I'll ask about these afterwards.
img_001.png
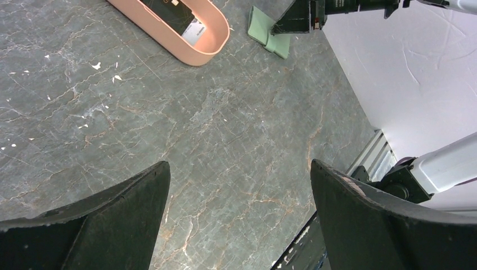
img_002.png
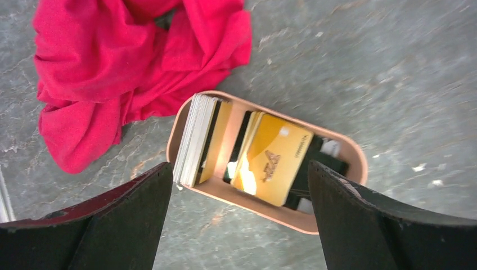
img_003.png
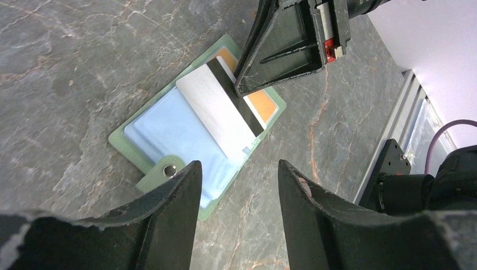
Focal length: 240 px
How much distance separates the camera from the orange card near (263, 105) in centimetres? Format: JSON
{"estimate_cm": 26.1}
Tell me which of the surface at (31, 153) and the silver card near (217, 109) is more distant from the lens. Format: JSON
{"estimate": "silver card near (217, 109)"}
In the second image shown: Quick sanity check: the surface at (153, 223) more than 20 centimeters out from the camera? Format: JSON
{"estimate": false}
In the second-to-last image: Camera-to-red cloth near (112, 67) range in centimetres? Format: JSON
{"estimate_cm": 20.1}
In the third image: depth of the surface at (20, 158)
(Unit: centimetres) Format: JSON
{"estimate_cm": 15.6}
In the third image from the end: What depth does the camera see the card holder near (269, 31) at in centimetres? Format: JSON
{"estimate_cm": 49.6}
